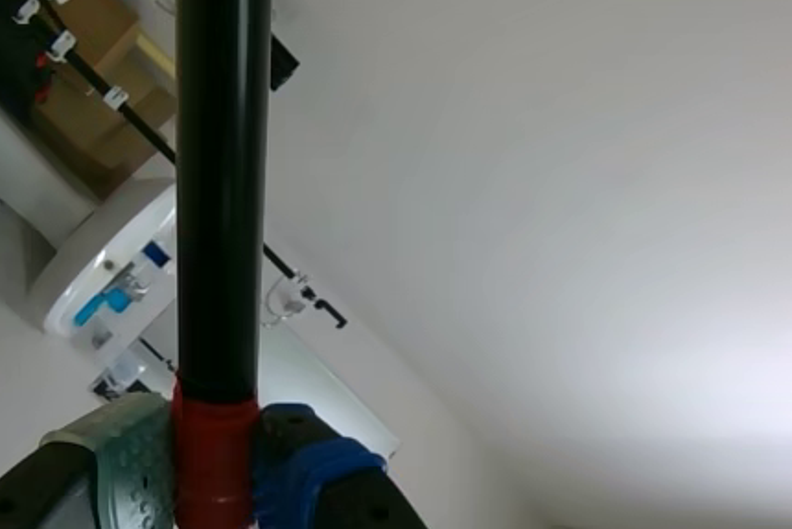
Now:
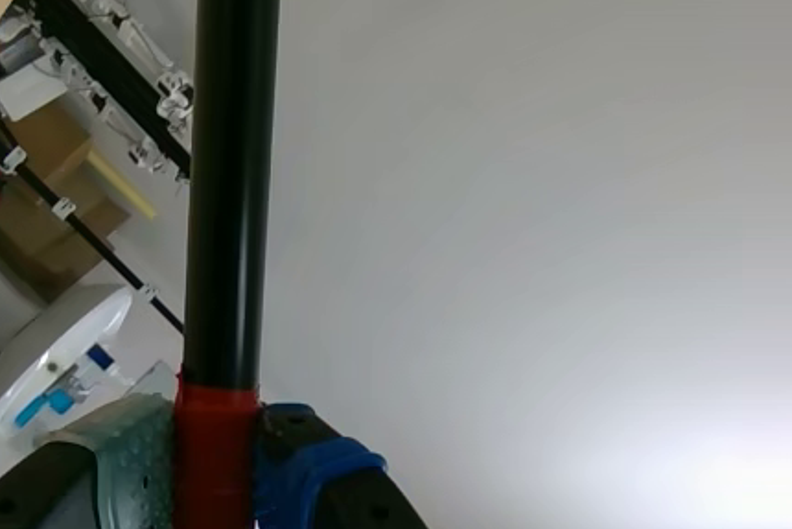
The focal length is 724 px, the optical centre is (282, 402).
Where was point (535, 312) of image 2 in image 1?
[615, 202]
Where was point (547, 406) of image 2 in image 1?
[622, 303]
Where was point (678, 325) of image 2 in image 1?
[777, 215]
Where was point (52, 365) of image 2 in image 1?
[109, 263]
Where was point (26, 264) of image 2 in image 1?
[79, 159]
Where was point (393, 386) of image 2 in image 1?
[457, 282]
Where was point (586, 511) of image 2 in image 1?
[656, 413]
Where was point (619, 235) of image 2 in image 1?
[718, 113]
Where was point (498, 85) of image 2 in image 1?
out of view
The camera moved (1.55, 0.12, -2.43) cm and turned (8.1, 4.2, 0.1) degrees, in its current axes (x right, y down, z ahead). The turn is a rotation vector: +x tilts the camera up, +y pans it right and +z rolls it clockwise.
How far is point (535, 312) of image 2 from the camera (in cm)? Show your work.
Match in image 1: (615, 202)
Lens distortion: small
Corrected for the turn = (615, 202) rotated by (-8.1, -4.2, -0.1) degrees = (544, 312)
Parallax in x = 544 − 535 = 9 px, too small to triangulate
Depth by eye ≈ 159.5 cm
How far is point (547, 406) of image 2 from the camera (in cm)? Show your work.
Match in image 1: (622, 303)
Lens distortion: small
Corrected for the turn = (622, 303) rotated by (-8.1, -4.2, -0.1) degrees = (556, 407)
Parallax in x = 556 − 547 = 9 px, too small to triangulate
Depth by eye ≈ 176.8 cm
